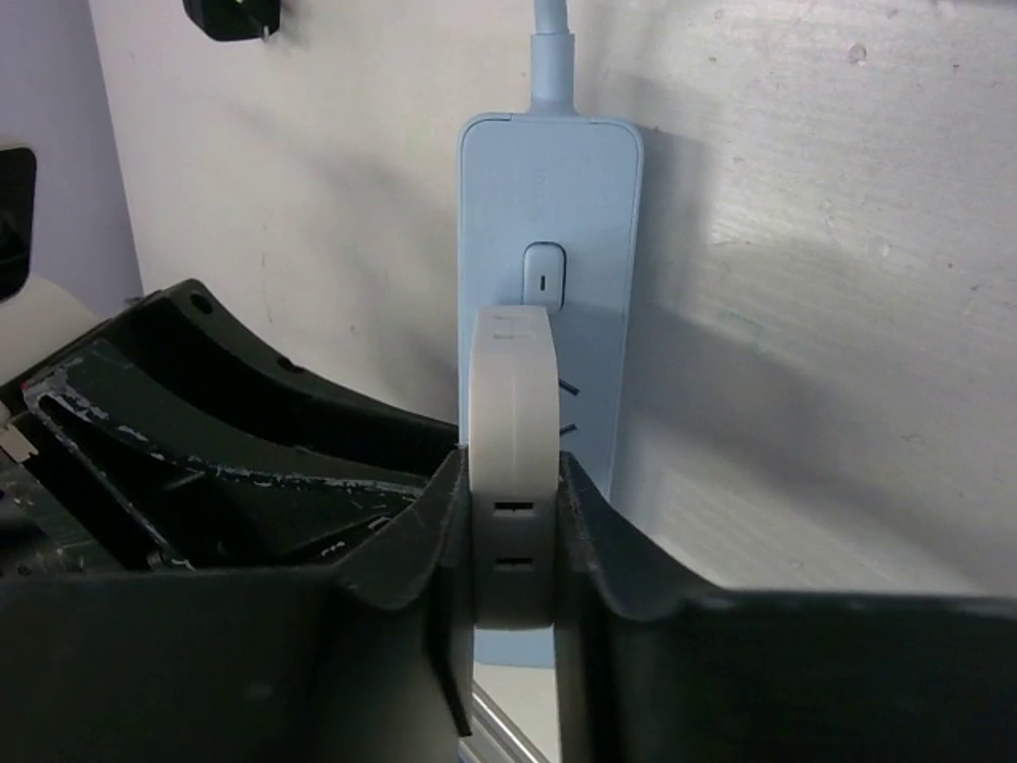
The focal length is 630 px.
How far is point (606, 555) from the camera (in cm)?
8.5
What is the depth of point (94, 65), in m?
0.49
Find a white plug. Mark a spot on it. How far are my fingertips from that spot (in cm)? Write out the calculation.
Where the fingertips would meet: pixel (515, 466), depth ≈ 14.9 cm
White plug: pixel (517, 414), depth ≈ 12.0 cm
Forward = object depth − fingertip depth = 12.0 − 14.9 = -2.9 cm
Right of the fingertips ≈ 0.1 cm
Down from the fingertips ≈ -1.4 cm
Straight-line distance = √(forward² + right² + down²) = √((-2.9)² + 0.1² + (-1.4)²) = 3.2 cm
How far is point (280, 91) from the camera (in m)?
0.29
